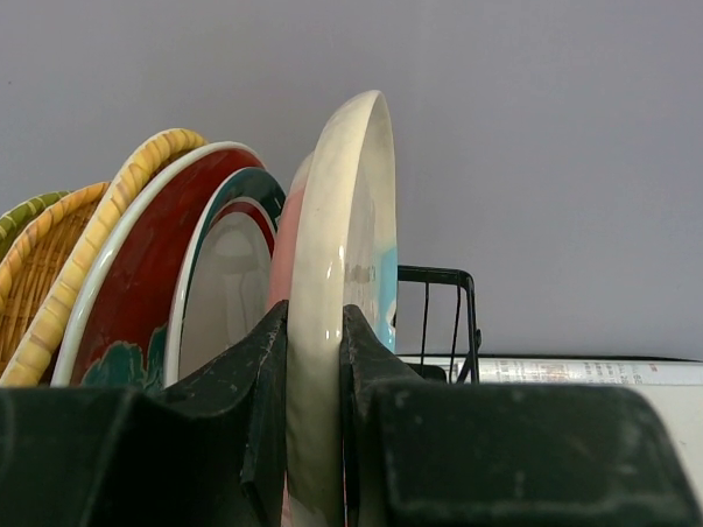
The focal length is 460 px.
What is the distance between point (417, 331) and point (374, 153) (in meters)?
0.326

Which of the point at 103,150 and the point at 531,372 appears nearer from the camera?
the point at 103,150

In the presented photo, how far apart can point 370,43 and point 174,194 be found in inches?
6.50

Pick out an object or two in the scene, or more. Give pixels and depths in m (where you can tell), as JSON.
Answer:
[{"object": "cream plate", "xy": [342, 199], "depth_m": 0.126}, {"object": "pink plate", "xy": [283, 252]}, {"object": "rack", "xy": [437, 275], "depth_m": 0.343}, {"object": "teal-rimmed plate", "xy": [234, 252], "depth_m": 0.261}, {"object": "red plate", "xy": [146, 269], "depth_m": 0.186}]

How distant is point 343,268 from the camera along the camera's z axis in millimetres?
120

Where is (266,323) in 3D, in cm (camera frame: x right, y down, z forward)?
(-2.3, 1.6, 12.2)

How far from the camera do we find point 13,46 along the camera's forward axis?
10.90 inches

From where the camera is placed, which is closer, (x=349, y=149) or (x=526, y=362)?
(x=349, y=149)

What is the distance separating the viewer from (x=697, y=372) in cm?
55.4

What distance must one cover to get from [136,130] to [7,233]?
0.447ft

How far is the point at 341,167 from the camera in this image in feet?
0.430

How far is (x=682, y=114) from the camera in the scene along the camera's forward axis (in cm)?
30.8

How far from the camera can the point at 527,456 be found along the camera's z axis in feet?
0.102

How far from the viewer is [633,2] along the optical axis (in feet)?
0.838

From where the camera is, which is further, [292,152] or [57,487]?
[292,152]

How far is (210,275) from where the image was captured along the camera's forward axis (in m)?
0.227

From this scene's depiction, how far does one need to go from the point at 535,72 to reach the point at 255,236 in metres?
0.204

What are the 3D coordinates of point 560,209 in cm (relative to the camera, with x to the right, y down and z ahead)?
(17.1, -4.5, 38.1)
